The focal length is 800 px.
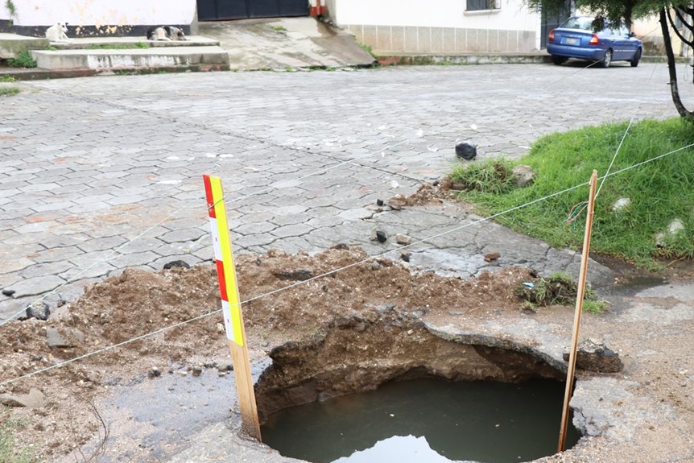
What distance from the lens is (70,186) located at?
7952mm

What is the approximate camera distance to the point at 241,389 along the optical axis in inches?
159

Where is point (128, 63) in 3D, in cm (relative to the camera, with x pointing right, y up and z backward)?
(-426, 328, -1614)

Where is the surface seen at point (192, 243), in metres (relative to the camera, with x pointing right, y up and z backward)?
(-1.20, -0.10, -6.33)

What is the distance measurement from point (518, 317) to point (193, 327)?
7.16ft

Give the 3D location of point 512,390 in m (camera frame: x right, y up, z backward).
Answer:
(1.11, -1.06, -5.28)

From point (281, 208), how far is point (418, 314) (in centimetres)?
219

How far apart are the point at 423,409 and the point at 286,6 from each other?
62.0 feet

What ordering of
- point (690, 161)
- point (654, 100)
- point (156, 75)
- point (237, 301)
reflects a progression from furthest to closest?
point (156, 75)
point (654, 100)
point (690, 161)
point (237, 301)

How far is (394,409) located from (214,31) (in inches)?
661

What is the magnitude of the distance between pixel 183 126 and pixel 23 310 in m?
5.95

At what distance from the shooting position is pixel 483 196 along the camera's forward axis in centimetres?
755

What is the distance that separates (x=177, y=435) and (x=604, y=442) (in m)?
2.18

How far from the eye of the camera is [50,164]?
878cm

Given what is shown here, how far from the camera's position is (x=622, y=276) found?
6.22 metres

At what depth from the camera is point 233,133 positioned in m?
10.3

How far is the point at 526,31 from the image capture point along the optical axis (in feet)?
79.3

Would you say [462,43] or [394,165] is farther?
[462,43]

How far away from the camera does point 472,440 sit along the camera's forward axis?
5.01 m

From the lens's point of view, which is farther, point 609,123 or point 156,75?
point 156,75

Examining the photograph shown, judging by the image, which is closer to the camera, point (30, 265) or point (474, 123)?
point (30, 265)

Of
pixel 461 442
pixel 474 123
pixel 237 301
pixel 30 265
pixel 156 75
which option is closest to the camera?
pixel 237 301

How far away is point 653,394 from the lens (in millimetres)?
4424
